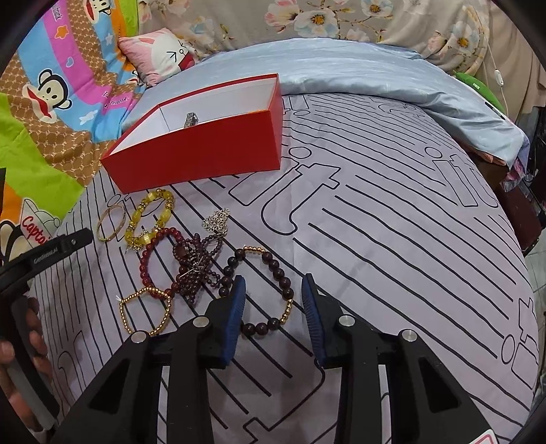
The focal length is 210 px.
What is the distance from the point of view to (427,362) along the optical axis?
48mm

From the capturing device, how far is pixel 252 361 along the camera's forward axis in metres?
0.113

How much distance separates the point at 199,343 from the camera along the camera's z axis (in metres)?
0.066

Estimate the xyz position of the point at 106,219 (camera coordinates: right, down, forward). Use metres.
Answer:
(-0.226, -0.015, 0.219)

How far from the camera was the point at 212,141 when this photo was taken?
0.599 feet

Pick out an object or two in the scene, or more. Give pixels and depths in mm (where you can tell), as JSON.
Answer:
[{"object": "pale lilac sheet", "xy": [392, 211], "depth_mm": 160}, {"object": "thin gold-bead bracelet", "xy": [147, 311]}, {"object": "silver flower-cluster brooch", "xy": [217, 218], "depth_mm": 185}]

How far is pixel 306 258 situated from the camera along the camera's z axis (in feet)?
0.495

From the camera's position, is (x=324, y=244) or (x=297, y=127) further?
(x=297, y=127)

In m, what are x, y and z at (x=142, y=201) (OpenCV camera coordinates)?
(-0.157, -0.034, 0.215)

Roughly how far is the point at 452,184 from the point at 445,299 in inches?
5.29

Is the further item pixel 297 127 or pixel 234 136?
pixel 297 127

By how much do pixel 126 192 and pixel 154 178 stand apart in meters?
0.065

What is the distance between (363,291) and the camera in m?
0.129

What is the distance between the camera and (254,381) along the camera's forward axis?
10.5 cm

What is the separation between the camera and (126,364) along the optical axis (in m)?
0.050

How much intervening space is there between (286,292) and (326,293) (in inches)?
1.06

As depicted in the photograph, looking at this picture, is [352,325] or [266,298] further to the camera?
[266,298]

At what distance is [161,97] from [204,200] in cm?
48.4
